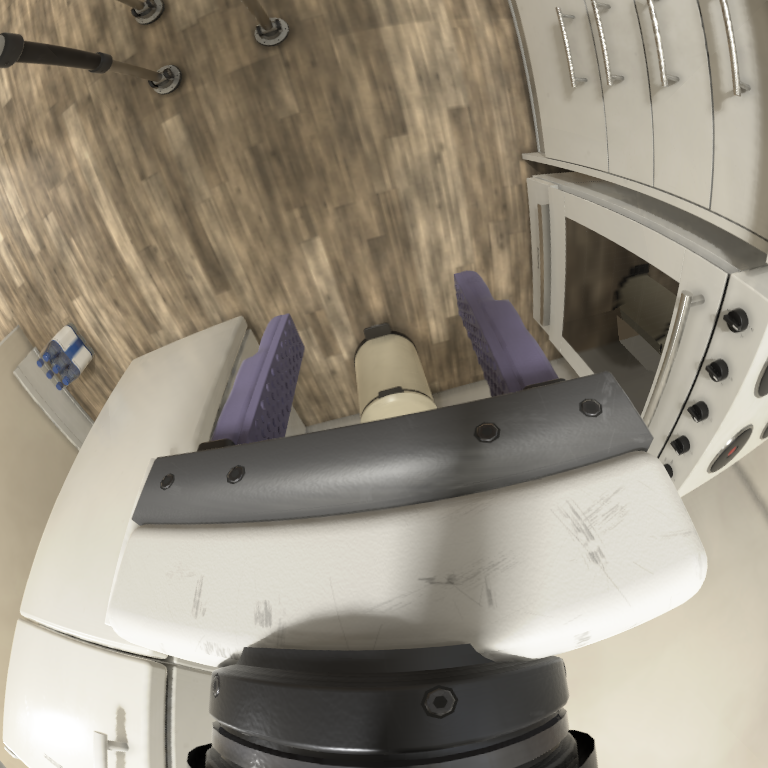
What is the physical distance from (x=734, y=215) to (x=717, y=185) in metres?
0.056

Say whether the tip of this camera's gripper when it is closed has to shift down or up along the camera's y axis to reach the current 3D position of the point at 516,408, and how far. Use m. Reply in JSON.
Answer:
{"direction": "down", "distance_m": 0.036}

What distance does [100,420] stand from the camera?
878 millimetres

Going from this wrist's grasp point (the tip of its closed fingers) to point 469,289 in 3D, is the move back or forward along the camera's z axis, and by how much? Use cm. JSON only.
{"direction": "back", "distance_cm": 2.4}

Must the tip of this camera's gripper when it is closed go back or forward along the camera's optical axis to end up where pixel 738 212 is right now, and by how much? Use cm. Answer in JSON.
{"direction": "forward", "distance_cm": 13.7}

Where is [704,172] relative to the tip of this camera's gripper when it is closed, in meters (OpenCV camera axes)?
(0.523, -0.311, 0.170)

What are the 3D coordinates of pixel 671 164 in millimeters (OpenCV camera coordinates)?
(510, -390, 383)

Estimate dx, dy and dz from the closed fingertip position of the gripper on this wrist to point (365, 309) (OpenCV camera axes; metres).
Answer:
(-0.062, -0.233, 1.077)

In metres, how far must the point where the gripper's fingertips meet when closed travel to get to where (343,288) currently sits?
1.065

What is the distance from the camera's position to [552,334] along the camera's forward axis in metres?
1.112

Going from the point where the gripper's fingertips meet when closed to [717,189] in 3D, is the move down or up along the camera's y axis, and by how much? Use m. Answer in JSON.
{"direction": "up", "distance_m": 0.276}

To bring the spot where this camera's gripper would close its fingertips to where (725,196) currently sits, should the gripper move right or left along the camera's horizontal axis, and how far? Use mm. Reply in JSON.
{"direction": "right", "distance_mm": 535}

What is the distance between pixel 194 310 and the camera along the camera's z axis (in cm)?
112.6

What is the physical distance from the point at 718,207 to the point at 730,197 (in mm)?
34

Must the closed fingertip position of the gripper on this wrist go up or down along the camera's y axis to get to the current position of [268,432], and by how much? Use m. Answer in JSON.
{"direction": "down", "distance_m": 0.047}

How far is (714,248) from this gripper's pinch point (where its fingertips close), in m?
0.680

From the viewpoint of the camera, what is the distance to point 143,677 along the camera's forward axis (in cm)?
30.4

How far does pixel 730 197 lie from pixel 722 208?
0.091ft

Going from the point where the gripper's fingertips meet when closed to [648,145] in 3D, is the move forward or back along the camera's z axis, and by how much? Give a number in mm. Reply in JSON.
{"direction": "forward", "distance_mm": 265}

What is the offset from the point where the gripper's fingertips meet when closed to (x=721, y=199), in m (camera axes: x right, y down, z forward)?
(0.536, -0.259, 0.161)
